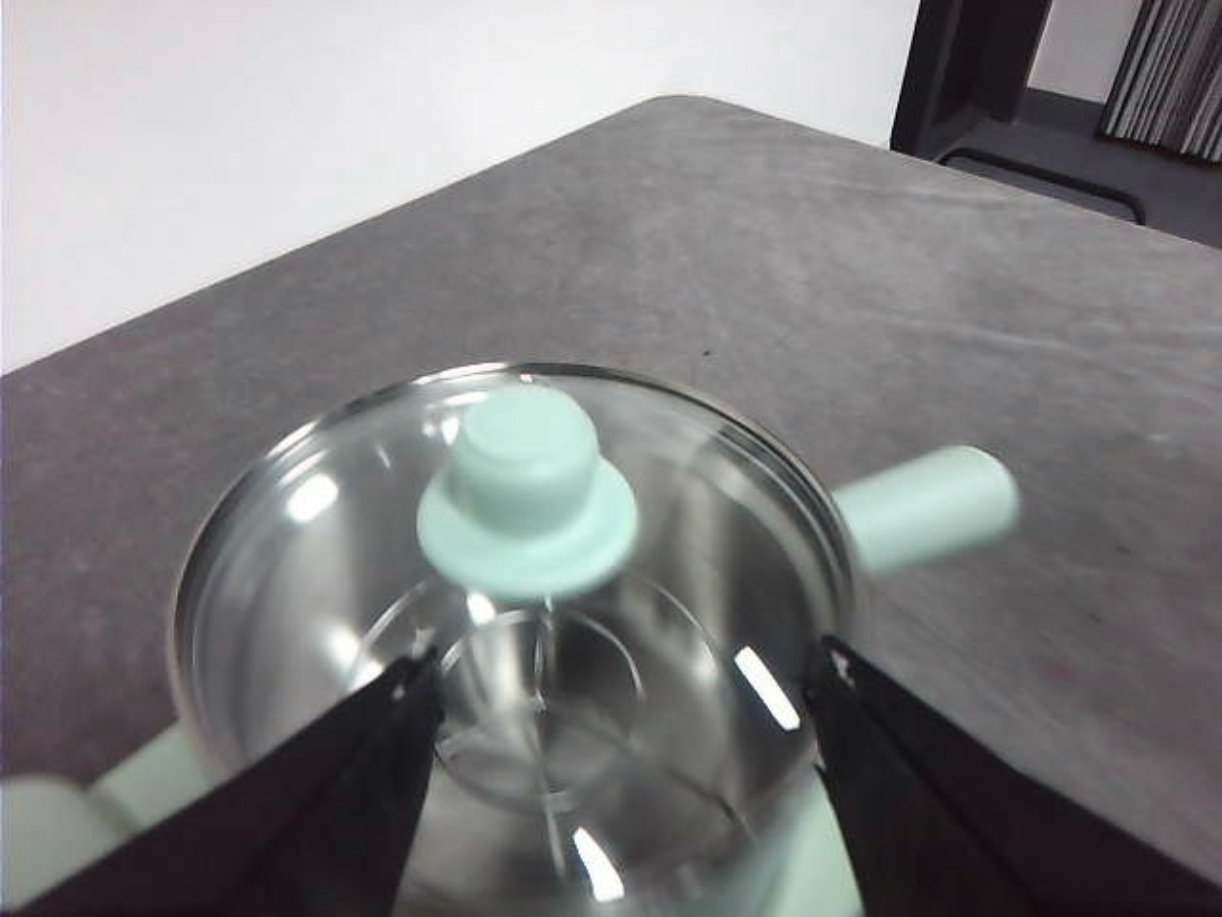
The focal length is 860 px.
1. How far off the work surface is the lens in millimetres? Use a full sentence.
The lens's height over the work surface is 304 millimeters.
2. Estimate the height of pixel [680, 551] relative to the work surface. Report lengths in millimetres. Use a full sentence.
Measured up from the work surface, pixel [680, 551] is at 130 millimeters.
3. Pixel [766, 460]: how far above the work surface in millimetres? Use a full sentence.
Measured up from the work surface, pixel [766, 460] is at 141 millimeters.
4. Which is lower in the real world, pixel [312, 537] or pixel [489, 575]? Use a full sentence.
Of pixel [312, 537] and pixel [489, 575], pixel [312, 537] is lower.
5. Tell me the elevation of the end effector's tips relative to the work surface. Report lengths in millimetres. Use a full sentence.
The fingertips are 200 millimeters off the work surface.
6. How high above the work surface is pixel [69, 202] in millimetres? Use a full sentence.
Relative to the work surface, the height of pixel [69, 202] is 79 millimeters.
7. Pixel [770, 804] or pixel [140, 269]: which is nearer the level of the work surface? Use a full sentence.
Of pixel [770, 804] and pixel [140, 269], pixel [140, 269] is lower.
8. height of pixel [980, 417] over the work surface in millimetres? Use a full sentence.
Relative to the work surface, the height of pixel [980, 417] is 0 millimeters.
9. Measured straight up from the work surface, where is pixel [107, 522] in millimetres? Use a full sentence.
Relative to the work surface, the height of pixel [107, 522] is 0 millimeters.
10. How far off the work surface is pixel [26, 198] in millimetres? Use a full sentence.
Pixel [26, 198] is 89 millimeters above the work surface.
